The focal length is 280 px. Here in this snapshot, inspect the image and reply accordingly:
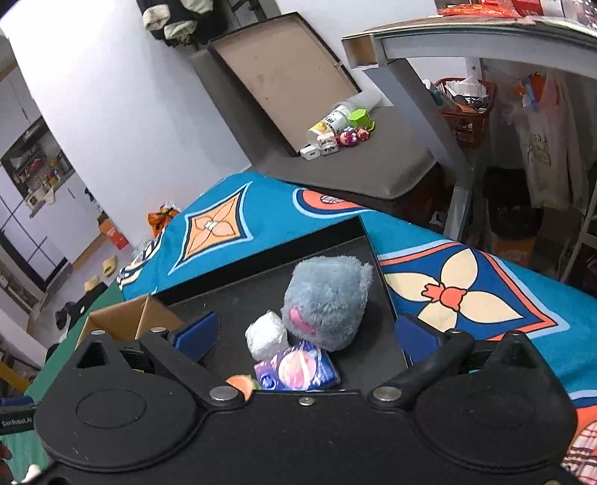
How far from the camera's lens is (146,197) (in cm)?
137.5

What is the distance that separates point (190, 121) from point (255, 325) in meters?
1.497

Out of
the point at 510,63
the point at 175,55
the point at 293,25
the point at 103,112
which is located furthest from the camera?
the point at 175,55

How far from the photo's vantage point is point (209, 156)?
1.543 metres

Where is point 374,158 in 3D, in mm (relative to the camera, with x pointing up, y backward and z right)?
(182, -548, 140)

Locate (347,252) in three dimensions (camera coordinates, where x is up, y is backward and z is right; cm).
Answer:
(-0.8, -34.0, 4.9)

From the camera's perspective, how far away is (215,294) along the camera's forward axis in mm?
386

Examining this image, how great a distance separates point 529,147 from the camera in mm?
387

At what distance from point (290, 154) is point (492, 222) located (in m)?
0.535

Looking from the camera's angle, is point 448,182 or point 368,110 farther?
point 368,110

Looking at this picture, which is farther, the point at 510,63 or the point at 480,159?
the point at 480,159

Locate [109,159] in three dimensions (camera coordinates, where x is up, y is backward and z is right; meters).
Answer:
(0.463, -1.157, -1.054)

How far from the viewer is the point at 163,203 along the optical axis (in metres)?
1.441

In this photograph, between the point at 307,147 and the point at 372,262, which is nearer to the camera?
the point at 372,262

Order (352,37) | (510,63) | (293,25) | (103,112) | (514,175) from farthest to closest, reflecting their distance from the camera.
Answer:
(103,112)
(293,25)
(514,175)
(510,63)
(352,37)

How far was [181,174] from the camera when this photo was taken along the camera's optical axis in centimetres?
146.5

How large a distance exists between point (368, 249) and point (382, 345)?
12.3 cm

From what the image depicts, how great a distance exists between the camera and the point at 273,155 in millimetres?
730

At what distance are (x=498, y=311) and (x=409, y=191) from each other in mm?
265

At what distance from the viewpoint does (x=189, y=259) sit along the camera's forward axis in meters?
0.495

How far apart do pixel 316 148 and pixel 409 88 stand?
1.255ft

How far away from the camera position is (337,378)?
22.4cm

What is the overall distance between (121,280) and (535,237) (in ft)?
3.238
